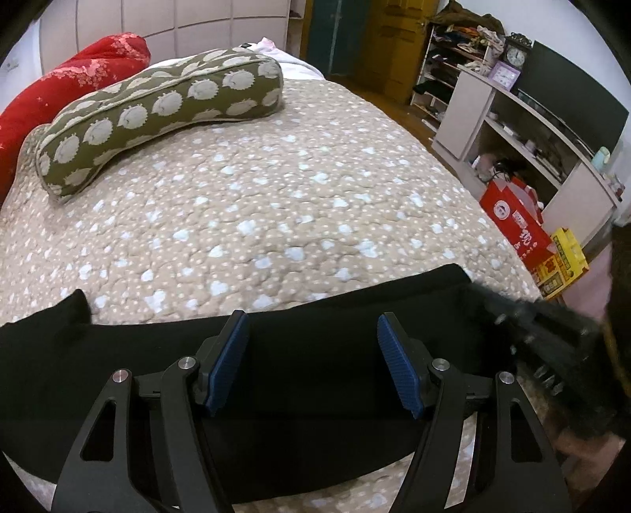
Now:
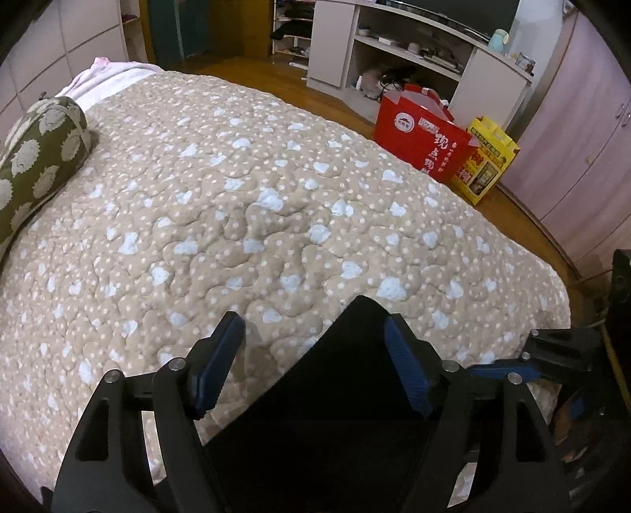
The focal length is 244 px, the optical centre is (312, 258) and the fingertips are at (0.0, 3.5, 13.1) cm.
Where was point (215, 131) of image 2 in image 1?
[387, 147]
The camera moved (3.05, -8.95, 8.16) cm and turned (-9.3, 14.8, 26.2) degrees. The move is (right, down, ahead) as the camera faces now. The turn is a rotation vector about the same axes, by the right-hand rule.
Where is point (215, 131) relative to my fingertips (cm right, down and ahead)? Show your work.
In image 1: (387, 147)
Lens distortion: too large to triangulate
Estimated depth ≈ 18.2 cm
Right of the camera ≈ -8.6 cm
Down from the camera ≈ -11.3 cm
Offset = (right, down, depth) - fingertips = (-8.6, -11.3, 18.2) - (0.0, 3.5, 13.1) = (-8.6, -14.8, 5.1) cm
Between the fingers? no
